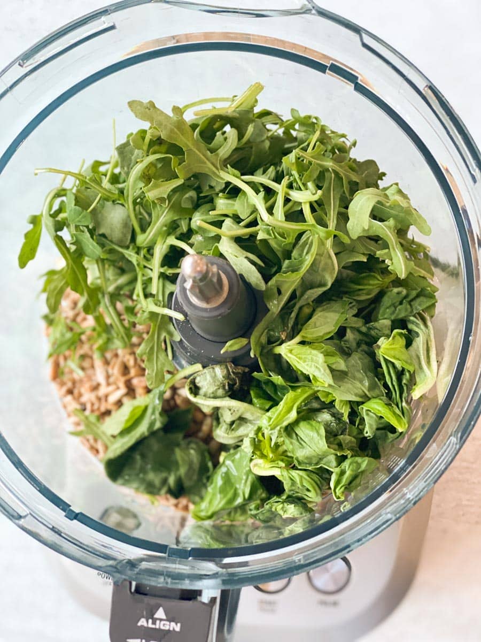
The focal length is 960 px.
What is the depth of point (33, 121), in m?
0.488
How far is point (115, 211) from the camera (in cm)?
47.2
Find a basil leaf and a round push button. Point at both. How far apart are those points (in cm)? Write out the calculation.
Basil leaf: pixel (230, 488), depth ≈ 48.9 cm
Round push button: pixel (331, 575), depth ≈ 52.8 cm
Offset in the image plane ≈ 7.8 cm
Depth offset = 52.8 - 48.9 = 3.9 cm
Distance = sqrt(offset in the image plane^2 + depth offset^2) = sqrt(7.8^2 + 3.9^2) = 8.7 cm
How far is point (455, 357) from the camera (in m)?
0.453
